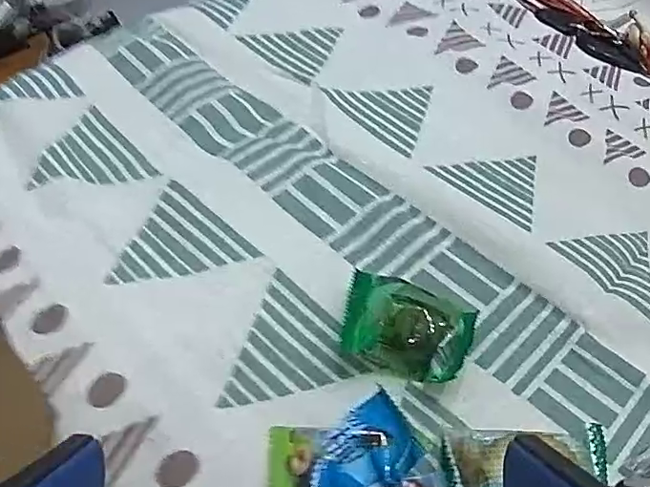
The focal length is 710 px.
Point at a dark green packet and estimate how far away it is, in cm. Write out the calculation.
Position in the image: (406, 329)
Edge pixels: (346, 306), (466, 351)
Size in pixels = sqrt((466 - 346)^2 + (351 - 306)^2) = 128 px
Physical size ≈ 5.6 cm
Depth = focal length * physical size / size in pixels = 710 * 5.6 / 128 = 31.1 cm
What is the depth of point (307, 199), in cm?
37.9
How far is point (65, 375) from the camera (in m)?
0.291
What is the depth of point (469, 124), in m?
0.433
